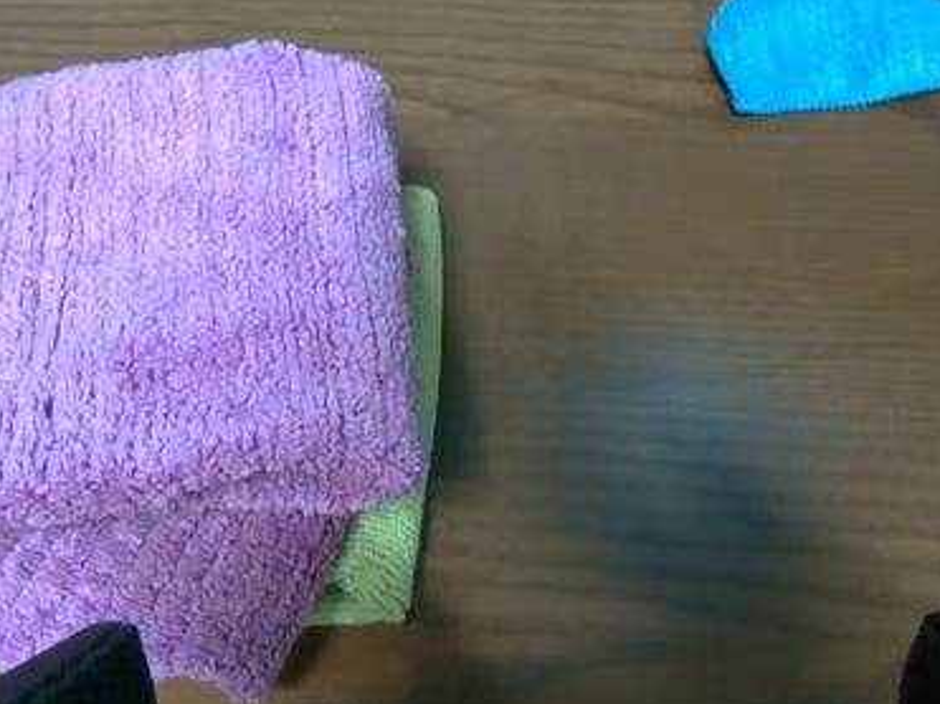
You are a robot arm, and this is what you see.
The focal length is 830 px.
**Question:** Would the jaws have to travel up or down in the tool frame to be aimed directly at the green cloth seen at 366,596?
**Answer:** Down

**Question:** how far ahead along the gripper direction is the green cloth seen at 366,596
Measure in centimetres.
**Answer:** Roughly 7.4 centimetres

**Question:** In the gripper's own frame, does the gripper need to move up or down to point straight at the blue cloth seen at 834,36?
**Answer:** Up

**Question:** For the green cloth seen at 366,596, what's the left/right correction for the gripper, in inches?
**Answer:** 1.3 inches left

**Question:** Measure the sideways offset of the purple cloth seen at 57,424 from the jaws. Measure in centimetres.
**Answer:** 8.4 centimetres left

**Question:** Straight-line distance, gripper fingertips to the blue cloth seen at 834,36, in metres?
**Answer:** Roughly 0.272 metres

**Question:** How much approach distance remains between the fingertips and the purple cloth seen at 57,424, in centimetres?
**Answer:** Roughly 6.2 centimetres

